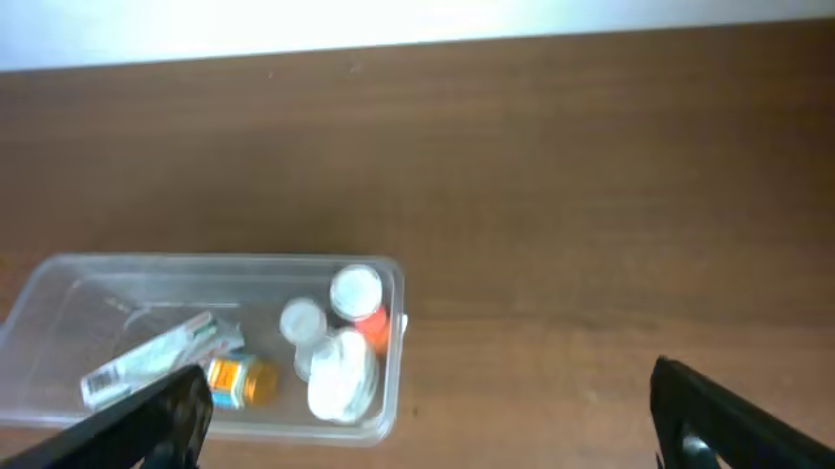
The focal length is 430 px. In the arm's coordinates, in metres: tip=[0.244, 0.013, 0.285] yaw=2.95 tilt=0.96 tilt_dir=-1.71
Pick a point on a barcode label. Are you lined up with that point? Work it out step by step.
Barcode label: at (106, 377)
Going straight down, the gripper lands at: (442, 454)
Offset right in the image: about -0.280 m
Offset up in the image: about 0.054 m
Image right, in the arm's axes = (cos(yaw), sin(yaw)) = (cos(2.95), sin(2.95)) = (-0.982, 0.190)
Image up, in the arm's axes = (-sin(yaw), cos(yaw)) = (-0.190, -0.982)
Move = offset right * image right + offset up * image up = -0.280 * (-0.982, 0.190) + 0.054 * (-0.190, -0.982) = (0.265, -0.106) m
Goal = tip + move = (0.244, 0.013) + (0.265, -0.106) = (0.509, -0.093) m
Distance to move = sqrt(0.265^2 + (-0.106)^2) = 0.285 m
Lined up (within 0.02 m)? 0.285 >= 0.02, so no
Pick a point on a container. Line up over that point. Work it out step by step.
Container: at (99, 301)
Going straight down, the gripper lands at: (442, 454)
Offset right in the image: about -0.324 m
Offset up in the image: about 0.126 m
Image right, in the arm's axes = (cos(yaw), sin(yaw)) = (cos(2.95), sin(2.95)) = (-0.982, 0.190)
Image up, in the arm's axes = (-sin(yaw), cos(yaw)) = (-0.190, -0.982)
Move = offset right * image right + offset up * image up = -0.324 * (-0.982, 0.190) + 0.126 * (-0.190, -0.982) = (0.294, -0.185) m
Goal = tip + move = (0.244, 0.013) + (0.294, -0.185) = (0.538, -0.172) m
Distance to move = sqrt(0.294^2 + (-0.185)^2) = 0.347 m
Lined up to begin with (within 0.02 m)? 0.347 >= 0.02, so no
